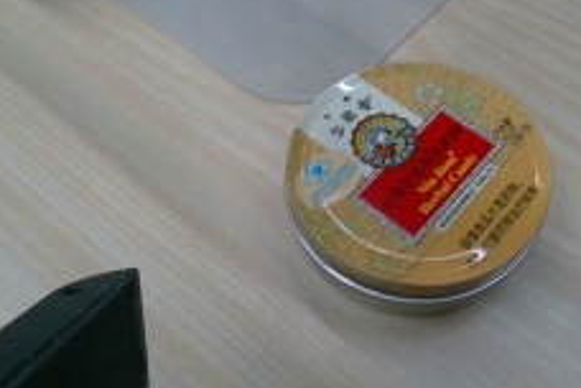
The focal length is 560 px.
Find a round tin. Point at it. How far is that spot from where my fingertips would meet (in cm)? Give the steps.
Where the fingertips would meet: at (397, 279), depth ≈ 11.2 cm
Round tin: at (419, 177), depth ≈ 14.4 cm
Ahead = object depth − fingertip depth = 14.4 − 11.2 = 3.2 cm
Right of the fingertips ≈ 0.8 cm
Down from the fingertips ≈ -2.5 cm
Total distance = √(ahead² + right² + down²) = √(3.2² + 0.8² + (-2.5)²) = 4.1 cm
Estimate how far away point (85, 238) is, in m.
0.16
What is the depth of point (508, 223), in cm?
13.9
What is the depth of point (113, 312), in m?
0.08
